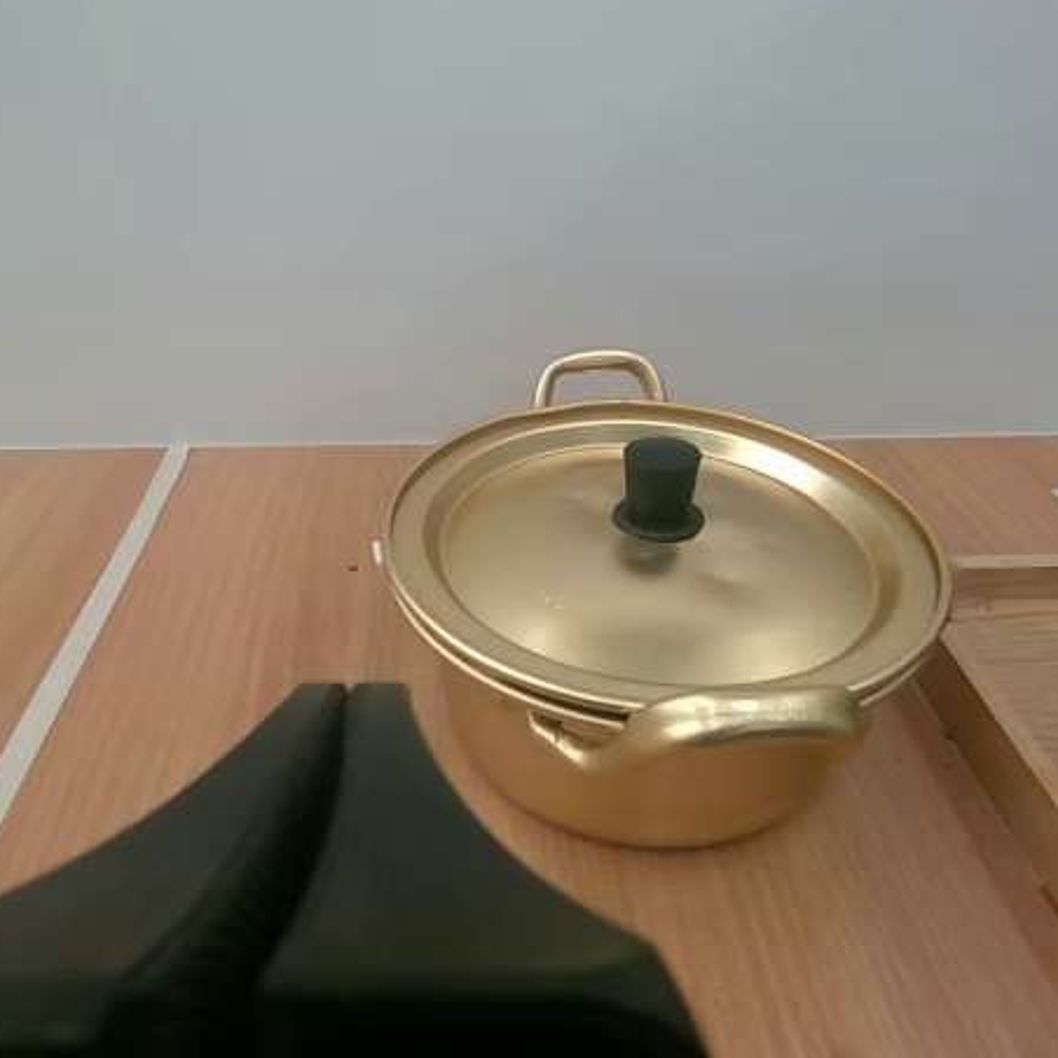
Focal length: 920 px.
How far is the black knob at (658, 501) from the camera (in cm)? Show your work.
Actual span ≈ 3.1 cm
Edges: (658, 438), (658, 539)
Span in the image = 539 - 438 = 101 px
Depth = focal length · actual span / span in the image = 920 · 3.1 / 101 = 28.2 cm
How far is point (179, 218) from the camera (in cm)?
43.8
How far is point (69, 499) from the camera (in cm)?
45.0
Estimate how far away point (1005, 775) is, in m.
0.274
